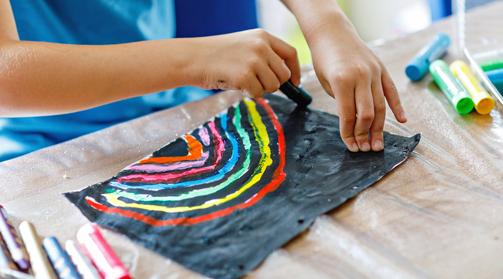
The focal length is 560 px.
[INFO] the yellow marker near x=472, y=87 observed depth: 57 cm
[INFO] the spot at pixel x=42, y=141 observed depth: 64 cm
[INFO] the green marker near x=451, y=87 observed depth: 59 cm
